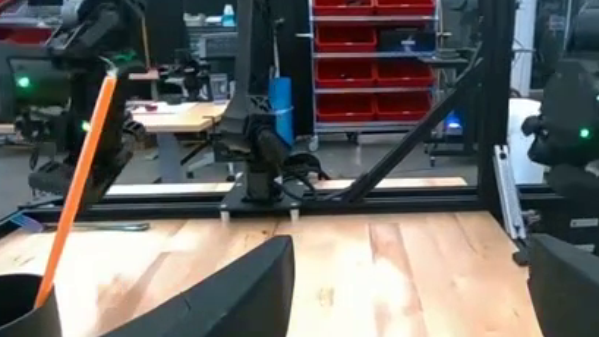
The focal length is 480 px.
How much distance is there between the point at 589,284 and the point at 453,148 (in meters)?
4.562

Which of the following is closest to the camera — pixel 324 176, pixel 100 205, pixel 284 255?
pixel 284 255

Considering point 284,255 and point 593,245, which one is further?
point 593,245

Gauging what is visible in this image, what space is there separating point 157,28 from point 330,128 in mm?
2032

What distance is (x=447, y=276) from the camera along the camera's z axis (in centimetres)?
54.5

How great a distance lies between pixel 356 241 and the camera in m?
0.662

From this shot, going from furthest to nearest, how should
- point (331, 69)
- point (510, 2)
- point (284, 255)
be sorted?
point (331, 69), point (510, 2), point (284, 255)

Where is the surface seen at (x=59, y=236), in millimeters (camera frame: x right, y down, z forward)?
(-137, 40, 297)

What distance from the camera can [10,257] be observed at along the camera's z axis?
0.684 m

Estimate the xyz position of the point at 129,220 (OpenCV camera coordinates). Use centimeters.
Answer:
(-26.2, 8.2, 78.9)

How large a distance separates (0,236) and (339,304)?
0.537 meters

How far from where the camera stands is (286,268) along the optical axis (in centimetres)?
9.8

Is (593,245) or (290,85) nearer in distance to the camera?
(593,245)

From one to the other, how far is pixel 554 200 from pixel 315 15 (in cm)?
427.9

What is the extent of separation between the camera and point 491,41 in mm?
665

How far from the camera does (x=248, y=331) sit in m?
0.078

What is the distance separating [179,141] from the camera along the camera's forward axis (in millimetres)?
2571

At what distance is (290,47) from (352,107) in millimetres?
856

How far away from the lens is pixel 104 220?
797 mm

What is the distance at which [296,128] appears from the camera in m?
4.941

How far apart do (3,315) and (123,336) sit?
0.321 metres

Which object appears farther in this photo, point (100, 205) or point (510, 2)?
point (100, 205)

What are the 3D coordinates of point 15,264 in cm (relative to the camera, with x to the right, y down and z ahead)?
(-35.9, 12.4, 66.3)
